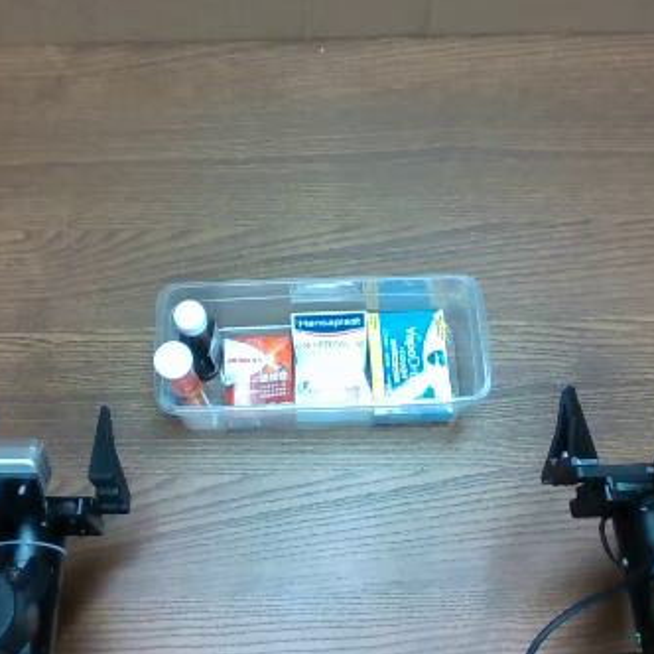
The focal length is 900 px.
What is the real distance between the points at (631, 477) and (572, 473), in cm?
4.5
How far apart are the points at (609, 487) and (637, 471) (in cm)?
2.7
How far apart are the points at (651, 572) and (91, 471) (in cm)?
43.3
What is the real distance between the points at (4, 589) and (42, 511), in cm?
9.8
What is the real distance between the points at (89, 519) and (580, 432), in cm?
38.9
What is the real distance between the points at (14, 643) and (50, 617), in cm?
6.3
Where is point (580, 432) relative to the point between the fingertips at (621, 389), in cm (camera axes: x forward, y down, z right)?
-4.6, 3.2, -4.9
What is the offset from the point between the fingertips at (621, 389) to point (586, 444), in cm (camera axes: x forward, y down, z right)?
-5.4, 4.0, -4.7
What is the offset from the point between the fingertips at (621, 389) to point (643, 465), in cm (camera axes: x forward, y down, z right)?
-6.2, 5.6, -0.6
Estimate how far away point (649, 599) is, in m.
0.665
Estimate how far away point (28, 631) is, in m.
0.625
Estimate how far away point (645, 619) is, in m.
0.666
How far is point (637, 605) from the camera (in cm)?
67.4
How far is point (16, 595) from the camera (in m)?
0.596
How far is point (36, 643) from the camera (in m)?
0.657
